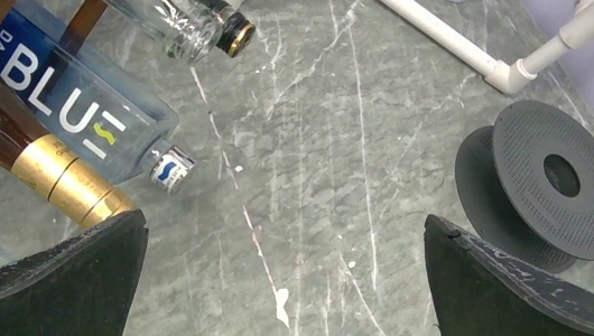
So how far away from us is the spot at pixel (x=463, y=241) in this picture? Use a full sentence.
In this image, the depth of the spot at pixel (x=463, y=241) is roughly 117 mm.
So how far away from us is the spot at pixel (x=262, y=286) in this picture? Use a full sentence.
In this image, the depth of the spot at pixel (x=262, y=286) is roughly 424 mm.
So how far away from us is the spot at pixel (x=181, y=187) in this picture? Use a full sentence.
In this image, the depth of the spot at pixel (x=181, y=187) is roughly 429 mm.
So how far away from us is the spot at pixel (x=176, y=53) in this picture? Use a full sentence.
In this image, the depth of the spot at pixel (x=176, y=53) is roughly 250 mm.
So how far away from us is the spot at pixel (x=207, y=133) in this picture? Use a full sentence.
In this image, the depth of the spot at pixel (x=207, y=133) is roughly 470 mm.
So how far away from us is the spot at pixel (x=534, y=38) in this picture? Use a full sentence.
In this image, the depth of the spot at pixel (x=534, y=38) is roughly 773 mm.
